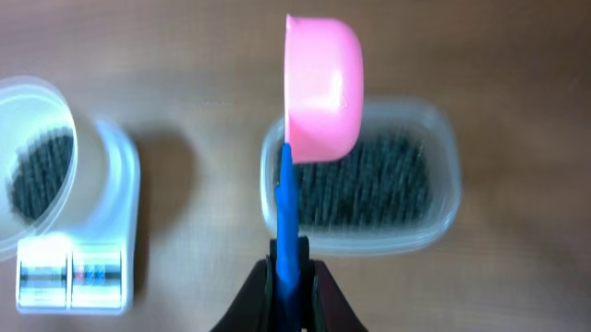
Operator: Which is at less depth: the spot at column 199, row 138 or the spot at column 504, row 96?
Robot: The spot at column 504, row 96 sits closer.
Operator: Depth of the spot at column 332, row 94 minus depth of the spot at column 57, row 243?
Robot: That's about -0.227 m.
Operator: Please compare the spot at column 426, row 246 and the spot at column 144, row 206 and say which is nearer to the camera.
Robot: The spot at column 426, row 246 sits closer.
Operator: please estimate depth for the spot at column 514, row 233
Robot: Somewhere near 0.278 m.
